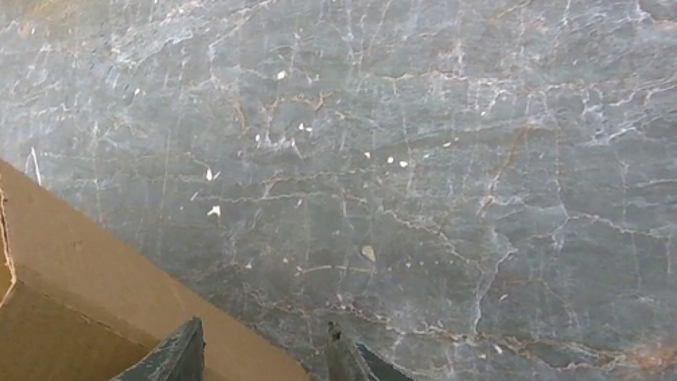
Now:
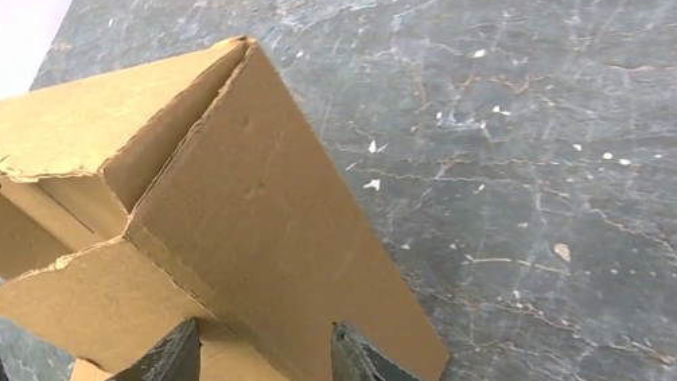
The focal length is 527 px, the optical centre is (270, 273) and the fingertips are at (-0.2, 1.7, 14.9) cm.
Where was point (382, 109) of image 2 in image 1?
[212, 137]
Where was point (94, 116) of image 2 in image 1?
out of view
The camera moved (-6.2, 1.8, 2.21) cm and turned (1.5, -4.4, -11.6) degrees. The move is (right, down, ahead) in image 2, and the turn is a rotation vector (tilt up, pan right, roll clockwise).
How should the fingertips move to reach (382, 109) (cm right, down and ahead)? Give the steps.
Match in image 1: (212, 137)
Lens distortion: small
With the camera's turn undone = (212, 137) rotated by (-1.5, 4.4, 11.6) degrees = (279, 147)
Disparity in x = 279 - 382 = -103 px
Pixels from centre = 279 - 270 = 9 px
Depth = (focal length * move right - pixels from centre * move ahead) / disparity = (527 * (-6.2) - 9 * 2.21) / (-103) = (-3267.4 - 19.89) / (-103) = -3287.29 / (-103) = 31.9 cm
Right of the camera = (x - centre x) * depth / focal length = (382 - 270) * 31.9 / 527 = 6.8 cm
Down from the camera = (y - centre y) * depth / focal length = (109 - 273) * 31.9 / 527 = -9.9 cm
Offset = (right, down, depth) - fingertips = (6.8, -9.9, 31.9) - (-0.2, 1.7, 14.9) = (7.0, -11.6, 17.0) cm
Between the fingers? no
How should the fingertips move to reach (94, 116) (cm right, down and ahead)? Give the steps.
Match in image 1: out of view, so can't triangulate
Depth by eye ≈ 15.2 cm
Right of the camera = (x - centre x) * depth / focal length = (94 - 270) * 15.2 / 527 = -5.1 cm
Down from the camera = (y - centre y) * depth / focal length = (116 - 273) * 15.2 / 527 = -4.5 cm
Offset = (right, down, depth) - fingertips = (-5.1, -4.5, 15.2) - (-0.2, 1.7, 14.9) = (-4.9, -6.2, 0.3) cm
Between the fingers? no
